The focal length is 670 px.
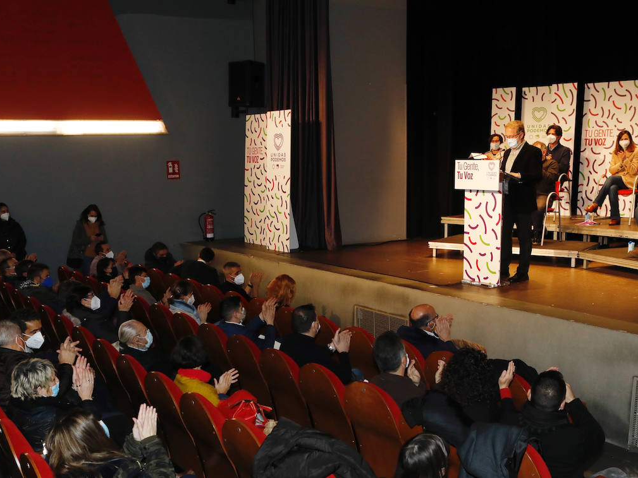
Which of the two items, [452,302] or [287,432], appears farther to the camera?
[452,302]

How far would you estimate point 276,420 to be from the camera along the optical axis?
12.5 feet

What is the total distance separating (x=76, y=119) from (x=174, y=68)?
4.89 feet

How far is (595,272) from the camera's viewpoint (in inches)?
254

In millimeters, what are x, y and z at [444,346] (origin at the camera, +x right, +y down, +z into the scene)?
(801, 688, 4279)

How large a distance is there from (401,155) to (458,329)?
173 inches

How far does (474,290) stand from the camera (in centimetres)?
560

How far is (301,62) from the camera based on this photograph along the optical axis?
27.6ft

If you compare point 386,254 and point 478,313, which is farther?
point 386,254

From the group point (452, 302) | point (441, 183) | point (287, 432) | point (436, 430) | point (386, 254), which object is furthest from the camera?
point (441, 183)

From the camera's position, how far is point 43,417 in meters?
3.15

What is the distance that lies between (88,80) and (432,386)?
22.1 feet

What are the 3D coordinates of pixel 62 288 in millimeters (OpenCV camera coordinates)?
(-2028, 396, 5373)

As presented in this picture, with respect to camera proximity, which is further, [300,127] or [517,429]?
[300,127]

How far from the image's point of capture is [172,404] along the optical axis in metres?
3.12

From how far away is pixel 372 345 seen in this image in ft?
14.3

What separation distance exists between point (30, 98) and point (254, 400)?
6576 millimetres

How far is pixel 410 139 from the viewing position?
9371 mm

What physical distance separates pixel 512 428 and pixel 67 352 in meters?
2.35

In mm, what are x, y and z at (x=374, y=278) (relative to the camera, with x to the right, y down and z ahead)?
(510, 369, 6209)

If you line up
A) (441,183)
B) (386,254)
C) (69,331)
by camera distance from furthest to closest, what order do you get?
1. (441,183)
2. (386,254)
3. (69,331)

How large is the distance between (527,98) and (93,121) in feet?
18.7

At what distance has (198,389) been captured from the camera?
337 cm
